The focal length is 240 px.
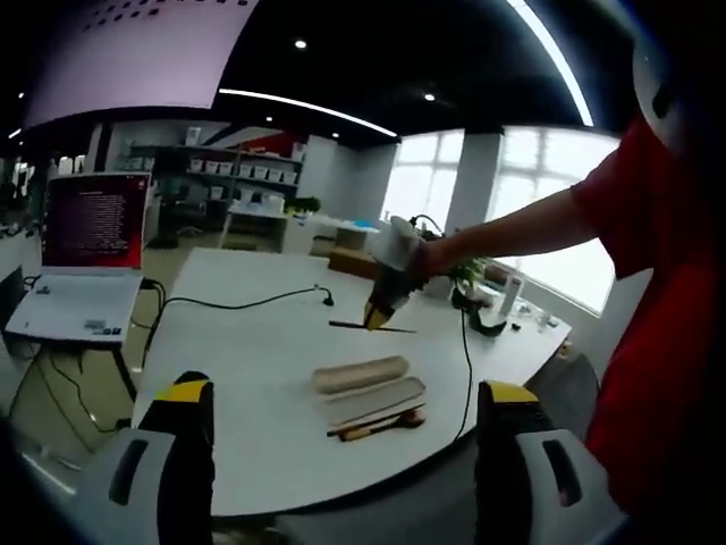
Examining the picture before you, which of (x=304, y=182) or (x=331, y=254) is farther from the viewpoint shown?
(x=304, y=182)

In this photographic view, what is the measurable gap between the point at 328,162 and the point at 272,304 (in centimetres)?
575.7

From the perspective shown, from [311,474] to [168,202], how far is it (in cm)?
499.5

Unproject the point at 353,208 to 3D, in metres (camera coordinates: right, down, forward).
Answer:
(-0.043, -1.731, 6.051)

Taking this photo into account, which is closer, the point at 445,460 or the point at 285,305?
the point at 445,460

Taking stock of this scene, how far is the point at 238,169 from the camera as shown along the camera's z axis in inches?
187.21

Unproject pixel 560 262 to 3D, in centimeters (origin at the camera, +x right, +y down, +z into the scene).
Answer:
(217.4, -13.2, 183.5)

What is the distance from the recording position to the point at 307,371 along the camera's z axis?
0.474 m

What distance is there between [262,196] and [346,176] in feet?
7.402

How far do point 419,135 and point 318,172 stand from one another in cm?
271.4

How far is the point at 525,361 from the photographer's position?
27.01 inches

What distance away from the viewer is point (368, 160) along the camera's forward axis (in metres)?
5.566

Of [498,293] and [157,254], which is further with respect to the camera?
[157,254]

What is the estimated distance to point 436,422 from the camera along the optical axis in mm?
391

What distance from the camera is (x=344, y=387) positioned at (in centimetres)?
44.7

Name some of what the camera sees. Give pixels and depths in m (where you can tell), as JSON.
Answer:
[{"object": "open laptop", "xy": [91, 256]}, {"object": "chopstick", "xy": [344, 325]}, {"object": "red sleeve", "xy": [635, 216]}, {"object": "case", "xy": [377, 402], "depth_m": 0.428}]

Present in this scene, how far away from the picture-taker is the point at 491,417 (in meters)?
0.073

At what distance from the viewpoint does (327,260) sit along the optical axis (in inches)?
54.35
